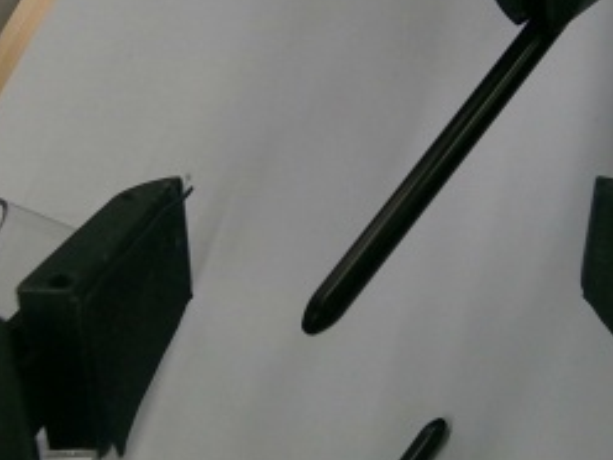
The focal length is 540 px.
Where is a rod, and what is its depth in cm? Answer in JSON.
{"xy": [399, 216], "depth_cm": 11.0}
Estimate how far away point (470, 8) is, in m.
0.24
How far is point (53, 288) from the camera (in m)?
0.07
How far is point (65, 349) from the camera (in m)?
0.07
